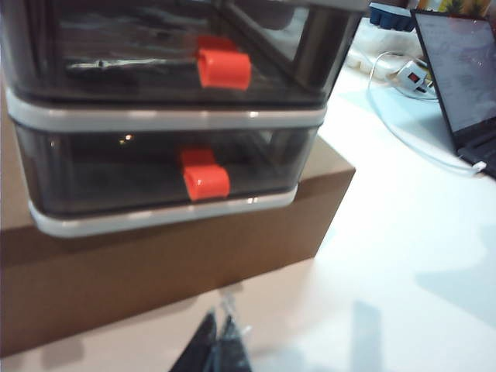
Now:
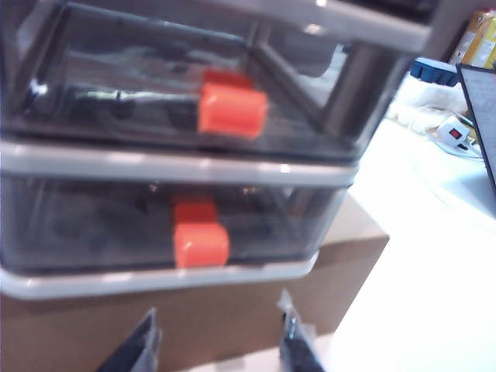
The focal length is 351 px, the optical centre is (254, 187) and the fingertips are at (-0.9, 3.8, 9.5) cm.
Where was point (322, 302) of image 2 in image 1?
[303, 230]
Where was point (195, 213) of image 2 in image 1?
[198, 157]
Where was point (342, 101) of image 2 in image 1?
[307, 54]
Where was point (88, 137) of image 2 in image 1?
[110, 99]
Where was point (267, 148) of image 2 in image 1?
[251, 98]
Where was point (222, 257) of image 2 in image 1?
[225, 191]
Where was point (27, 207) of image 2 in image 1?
[62, 160]
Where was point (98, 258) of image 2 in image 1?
[124, 200]
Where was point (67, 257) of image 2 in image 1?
[97, 201]
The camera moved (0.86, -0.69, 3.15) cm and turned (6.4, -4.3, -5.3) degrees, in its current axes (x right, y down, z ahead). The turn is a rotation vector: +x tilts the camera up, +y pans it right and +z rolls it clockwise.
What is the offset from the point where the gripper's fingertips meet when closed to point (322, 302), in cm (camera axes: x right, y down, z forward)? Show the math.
Same point in image 1: (303, 230)
Lens distortion: small
Corrected for the turn = (303, 230) rotated by (-6.4, 4.3, 5.3) degrees = (325, 277)
Shift in y = 277 - 302 = -25 px
Pixels from centre = 277 - 187 = 90 px
Depth = (focal length · move down - pixels from centre · move ahead) / shift = (351 · (-0.69) - 90 · 3.15) / (-25) = (-242.19 - 283.5) / (-25) = -525.69 / (-25) = 21.0 cm
Right of the camera = (x - centre x) · depth / focal length = (322 - 254) · 21.0 / 351 = 4.1 cm
Down from the camera = (y - centre y) · depth / focal length = (302 - 187) · 21.0 / 351 = 6.9 cm
From the fingertips = (right, down, depth) - fingertips = (4.1, 6.9, 21.0) - (-0.9, 3.8, 9.5) = (5.0, 3.1, 11.5) cm
Between the fingers? no
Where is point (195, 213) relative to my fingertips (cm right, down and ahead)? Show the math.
Same point in image 1: (198, 157)
Lens distortion: small
Corrected for the turn = (198, 157) rotated by (-6.4, 4.3, 5.3) degrees = (226, 193)
Shift in x = 226 - 195 = 31 px
Pixels from centre = 226 - 254 = -28 px
Depth = (focal length · move right - pixels from centre · move ahead) / shift = (351 · 0.86 - (-28) · 3.15) / 31 = (301.86 - (-88.2)) / 31 = 390.06 / 31 = 12.6 cm
Right of the camera = (x - centre x) · depth / focal length = (195 - 254) · 12.6 / 351 = -2.1 cm
Down from the camera = (y - centre y) · depth / focal length = (213 - 187) · 12.6 / 351 = 0.9 cm
From the fingertips = (right, down, depth) - fingertips = (-2.1, 0.9, 12.6) - (-0.9, 3.8, 9.5) = (-1.2, -2.9, 3.1) cm
Between the fingers? no
